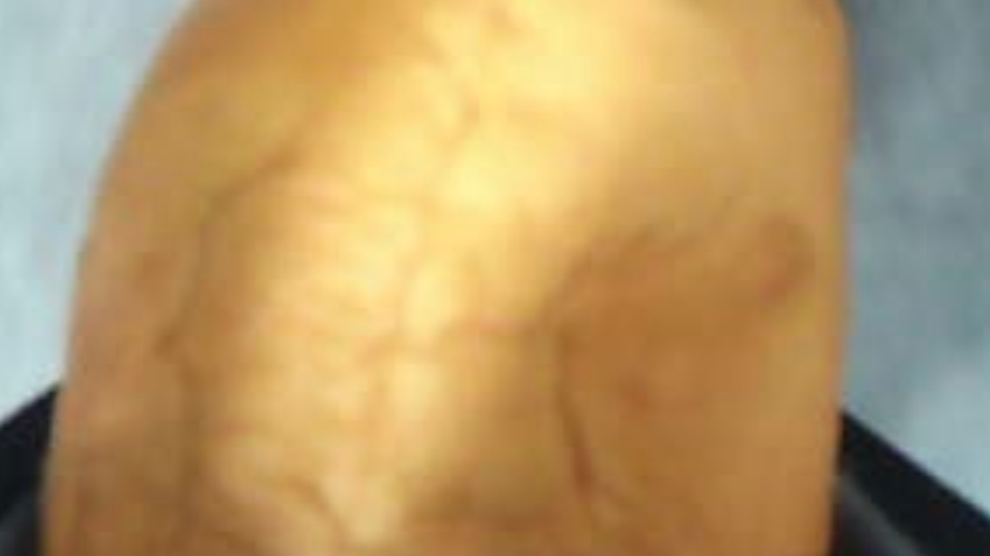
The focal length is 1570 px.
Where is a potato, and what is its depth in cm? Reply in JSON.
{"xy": [435, 512], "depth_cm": 8.2}
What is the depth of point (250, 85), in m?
0.091
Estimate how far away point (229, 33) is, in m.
0.096
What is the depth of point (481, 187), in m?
0.086
